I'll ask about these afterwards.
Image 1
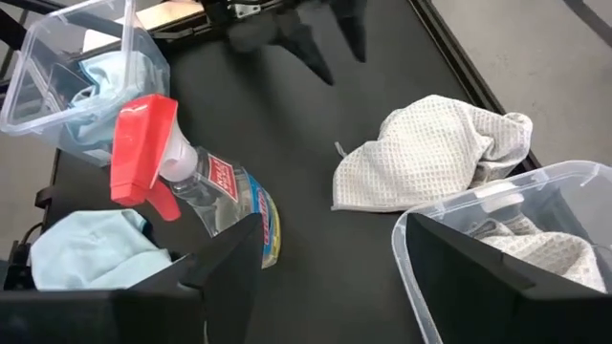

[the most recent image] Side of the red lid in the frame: left.
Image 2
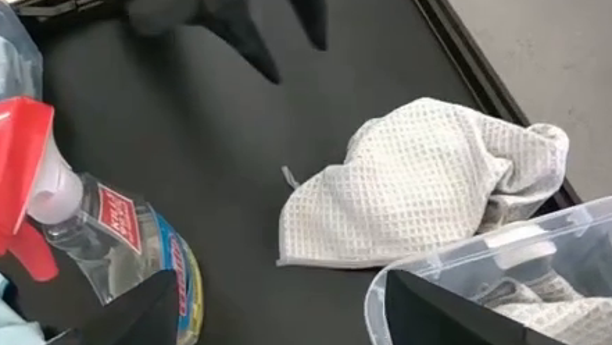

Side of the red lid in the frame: left.
